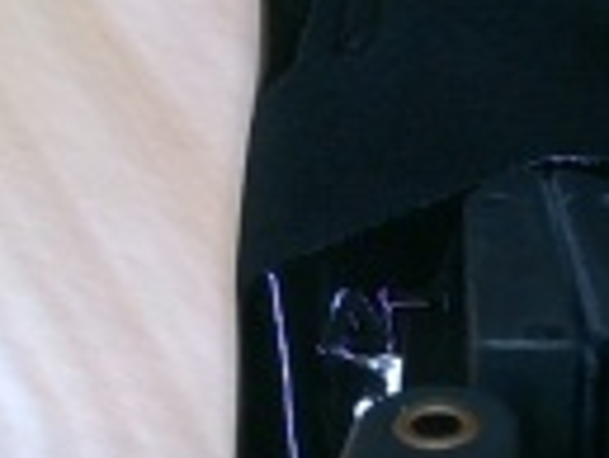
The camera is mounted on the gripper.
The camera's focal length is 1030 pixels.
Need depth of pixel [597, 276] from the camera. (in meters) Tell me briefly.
About 0.080 meters from the camera.
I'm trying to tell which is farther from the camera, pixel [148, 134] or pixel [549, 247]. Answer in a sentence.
Pixel [148, 134] lies farther out.
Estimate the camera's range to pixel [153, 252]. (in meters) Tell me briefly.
Estimated at 0.126 meters.
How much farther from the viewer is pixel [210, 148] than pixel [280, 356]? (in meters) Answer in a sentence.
Pixel [210, 148] is 0.031 meters farther back.
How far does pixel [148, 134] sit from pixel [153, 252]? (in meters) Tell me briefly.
Somewhere around 0.016 meters.
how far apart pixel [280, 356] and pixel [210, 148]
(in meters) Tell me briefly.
roughly 0.039 meters
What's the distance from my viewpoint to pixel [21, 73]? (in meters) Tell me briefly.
Roughly 0.138 meters.
